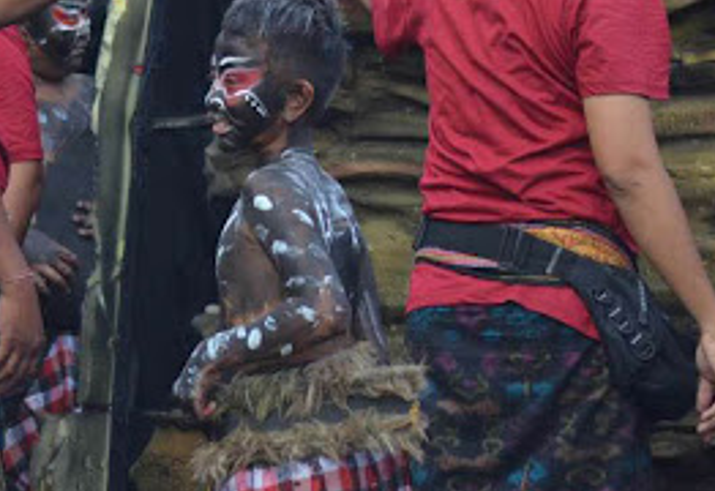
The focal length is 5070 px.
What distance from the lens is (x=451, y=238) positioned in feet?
33.3

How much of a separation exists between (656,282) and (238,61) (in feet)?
6.69

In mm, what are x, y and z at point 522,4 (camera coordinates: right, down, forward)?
(323, -472, 9898)

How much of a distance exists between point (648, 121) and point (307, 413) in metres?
0.93

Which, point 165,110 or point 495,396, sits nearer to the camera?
point 495,396

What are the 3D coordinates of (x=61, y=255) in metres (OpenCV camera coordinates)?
(-0.72, 0.02, 12.29)

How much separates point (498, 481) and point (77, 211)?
11.3 ft

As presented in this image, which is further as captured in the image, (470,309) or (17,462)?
(17,462)

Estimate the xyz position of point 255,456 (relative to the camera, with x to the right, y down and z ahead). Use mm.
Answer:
(-190, 393, 9433)

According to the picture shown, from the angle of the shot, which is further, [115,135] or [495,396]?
[115,135]

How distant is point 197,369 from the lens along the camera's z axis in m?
9.56

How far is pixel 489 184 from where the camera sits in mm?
10054

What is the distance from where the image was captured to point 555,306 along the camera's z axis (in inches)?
387

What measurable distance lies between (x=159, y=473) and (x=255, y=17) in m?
2.52

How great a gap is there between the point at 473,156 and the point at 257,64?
1.89 ft

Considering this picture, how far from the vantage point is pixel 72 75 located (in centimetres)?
1357

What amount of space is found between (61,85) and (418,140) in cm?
171

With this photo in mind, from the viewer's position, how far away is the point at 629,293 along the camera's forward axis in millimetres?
9871

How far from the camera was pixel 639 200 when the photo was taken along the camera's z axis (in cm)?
975

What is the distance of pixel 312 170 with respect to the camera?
9.69 metres

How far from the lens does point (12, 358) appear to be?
10072mm
